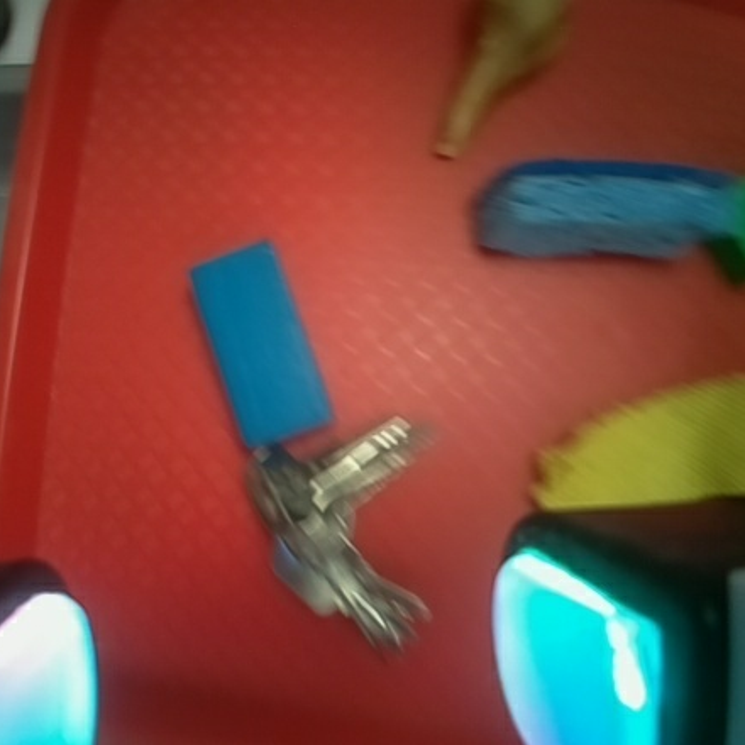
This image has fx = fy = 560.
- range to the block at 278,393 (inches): 6.9
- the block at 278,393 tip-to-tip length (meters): 0.062
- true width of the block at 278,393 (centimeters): 2.9
